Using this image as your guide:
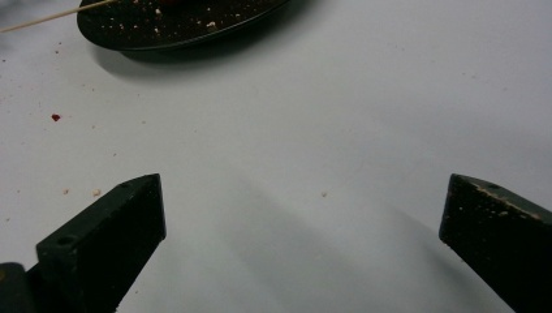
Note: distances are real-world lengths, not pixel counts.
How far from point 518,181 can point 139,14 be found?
0.898ft

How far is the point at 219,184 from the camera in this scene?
138mm

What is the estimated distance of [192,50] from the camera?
0.212m

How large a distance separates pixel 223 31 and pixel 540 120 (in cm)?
17.0

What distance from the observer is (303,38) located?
0.195 metres

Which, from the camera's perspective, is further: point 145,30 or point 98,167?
point 145,30

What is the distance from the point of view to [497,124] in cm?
12.9

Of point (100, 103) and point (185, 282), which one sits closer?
point (185, 282)

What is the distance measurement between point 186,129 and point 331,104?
0.083m

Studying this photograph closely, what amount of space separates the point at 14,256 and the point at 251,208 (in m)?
0.112

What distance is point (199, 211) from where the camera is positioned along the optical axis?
5.16 inches

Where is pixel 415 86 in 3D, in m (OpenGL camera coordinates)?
(0.076, 0.037, -0.152)

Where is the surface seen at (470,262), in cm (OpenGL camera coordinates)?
(5.2, -2.9, -7.5)

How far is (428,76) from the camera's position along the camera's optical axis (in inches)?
6.08

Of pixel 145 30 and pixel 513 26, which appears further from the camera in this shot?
pixel 145 30

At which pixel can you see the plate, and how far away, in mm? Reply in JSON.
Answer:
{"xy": [177, 24], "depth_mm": 213}

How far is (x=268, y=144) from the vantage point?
0.483 feet

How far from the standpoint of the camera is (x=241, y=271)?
0.112m
